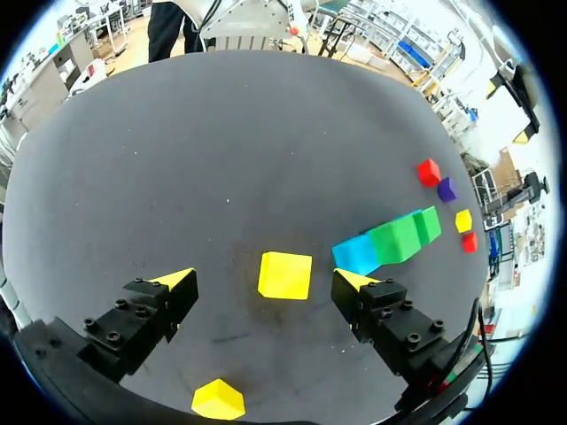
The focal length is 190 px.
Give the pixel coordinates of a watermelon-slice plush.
Not visible.
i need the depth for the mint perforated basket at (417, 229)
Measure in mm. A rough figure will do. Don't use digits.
Not in this picture.
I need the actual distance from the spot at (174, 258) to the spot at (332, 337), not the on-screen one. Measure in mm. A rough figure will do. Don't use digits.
One hundred fifty-three millimetres.
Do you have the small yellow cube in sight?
Yes.
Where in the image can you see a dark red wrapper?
Not in this picture.
